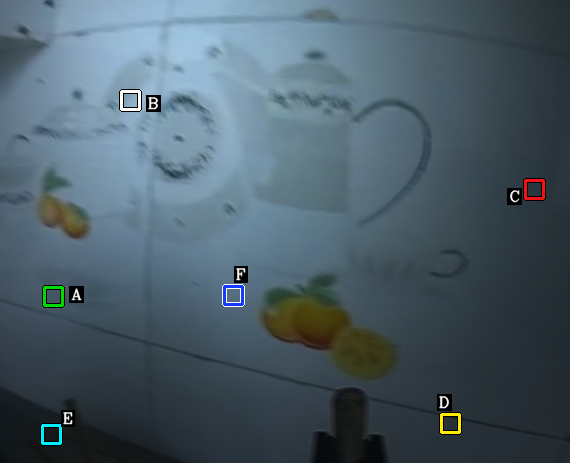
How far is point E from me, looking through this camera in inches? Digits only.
17.0

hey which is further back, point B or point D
point B

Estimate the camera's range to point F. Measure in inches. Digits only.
14.0

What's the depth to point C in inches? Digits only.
10.8

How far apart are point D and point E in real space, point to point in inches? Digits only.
14.8

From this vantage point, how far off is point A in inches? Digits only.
16.6

